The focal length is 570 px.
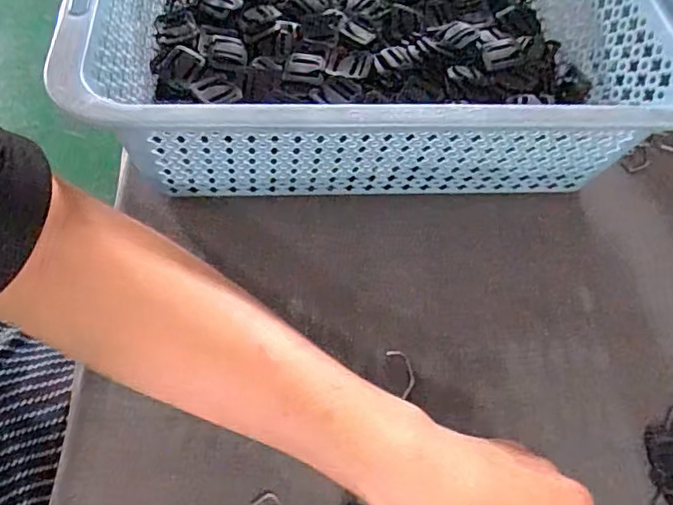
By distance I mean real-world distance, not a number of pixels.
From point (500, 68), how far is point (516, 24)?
0.181 feet

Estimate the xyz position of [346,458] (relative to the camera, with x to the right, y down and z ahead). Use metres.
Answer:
(0.004, 0.084, 0.243)

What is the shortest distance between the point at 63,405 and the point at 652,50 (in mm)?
471

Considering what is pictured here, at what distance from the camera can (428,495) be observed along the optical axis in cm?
23.7

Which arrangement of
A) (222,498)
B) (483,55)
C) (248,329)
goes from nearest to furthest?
(248,329) < (222,498) < (483,55)

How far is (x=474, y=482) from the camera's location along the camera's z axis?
0.784 feet

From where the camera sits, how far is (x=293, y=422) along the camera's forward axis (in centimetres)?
24.8

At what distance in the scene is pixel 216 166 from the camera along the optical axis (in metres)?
0.35

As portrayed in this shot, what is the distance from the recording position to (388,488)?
0.788 feet

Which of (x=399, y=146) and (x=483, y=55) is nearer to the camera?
(x=399, y=146)

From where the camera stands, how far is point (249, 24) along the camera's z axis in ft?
1.45

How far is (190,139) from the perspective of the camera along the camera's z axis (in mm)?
319

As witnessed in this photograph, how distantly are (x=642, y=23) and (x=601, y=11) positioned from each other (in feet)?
0.14

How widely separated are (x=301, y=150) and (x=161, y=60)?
0.16 meters

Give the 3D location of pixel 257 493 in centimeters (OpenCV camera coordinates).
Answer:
(-4.3, 12.7, 31.4)

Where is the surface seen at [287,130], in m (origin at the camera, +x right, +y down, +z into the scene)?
(-0.028, -0.069, 0.312)

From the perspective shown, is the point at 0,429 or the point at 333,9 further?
the point at 333,9

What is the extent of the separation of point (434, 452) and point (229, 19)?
0.36 m

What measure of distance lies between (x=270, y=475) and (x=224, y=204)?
0.599 ft

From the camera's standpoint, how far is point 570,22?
1.470 ft

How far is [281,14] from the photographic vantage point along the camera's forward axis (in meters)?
0.45

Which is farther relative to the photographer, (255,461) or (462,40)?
(462,40)

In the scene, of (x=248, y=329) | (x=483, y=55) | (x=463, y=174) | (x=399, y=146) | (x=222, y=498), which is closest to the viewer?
(x=248, y=329)
